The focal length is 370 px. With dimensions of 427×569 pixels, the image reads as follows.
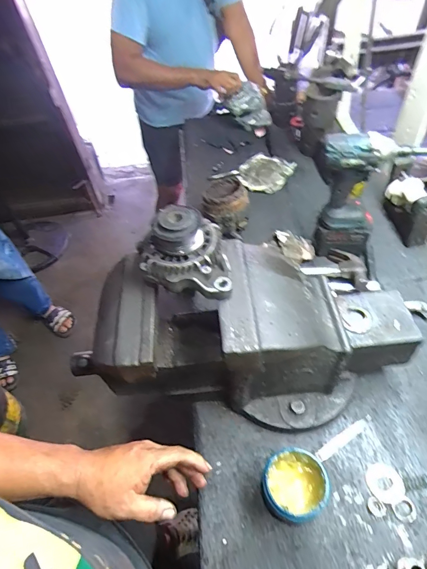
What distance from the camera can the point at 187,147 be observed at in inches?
52.43

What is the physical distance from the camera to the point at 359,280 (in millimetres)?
750

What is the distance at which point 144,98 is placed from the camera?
4.330 ft

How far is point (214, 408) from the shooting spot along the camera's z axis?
674 mm

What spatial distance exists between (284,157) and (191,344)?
752mm

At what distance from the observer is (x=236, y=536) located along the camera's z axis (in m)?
0.561

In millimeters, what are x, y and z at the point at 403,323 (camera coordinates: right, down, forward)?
(304, 62, 586)

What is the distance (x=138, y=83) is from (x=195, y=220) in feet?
3.104

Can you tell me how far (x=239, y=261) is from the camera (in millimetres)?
543

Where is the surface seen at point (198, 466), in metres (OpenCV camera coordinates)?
(-0.019, 0.231, 0.466)

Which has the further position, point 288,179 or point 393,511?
point 288,179

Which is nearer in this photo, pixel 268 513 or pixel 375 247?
pixel 268 513

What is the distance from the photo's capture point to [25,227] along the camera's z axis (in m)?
2.172

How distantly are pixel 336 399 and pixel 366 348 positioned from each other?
4.63 inches

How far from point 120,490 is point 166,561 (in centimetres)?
95.9

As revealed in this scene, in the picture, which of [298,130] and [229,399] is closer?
[229,399]

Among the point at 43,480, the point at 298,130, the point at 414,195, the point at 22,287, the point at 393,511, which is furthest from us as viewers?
the point at 22,287

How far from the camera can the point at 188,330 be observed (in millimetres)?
619

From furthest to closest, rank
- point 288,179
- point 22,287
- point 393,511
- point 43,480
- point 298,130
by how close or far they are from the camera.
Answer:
point 22,287
point 298,130
point 288,179
point 393,511
point 43,480

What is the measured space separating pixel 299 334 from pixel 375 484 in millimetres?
302

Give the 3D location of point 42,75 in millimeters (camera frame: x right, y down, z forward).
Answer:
(-754, -925, 1620)

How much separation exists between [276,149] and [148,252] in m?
0.799

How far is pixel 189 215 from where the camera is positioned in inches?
18.69
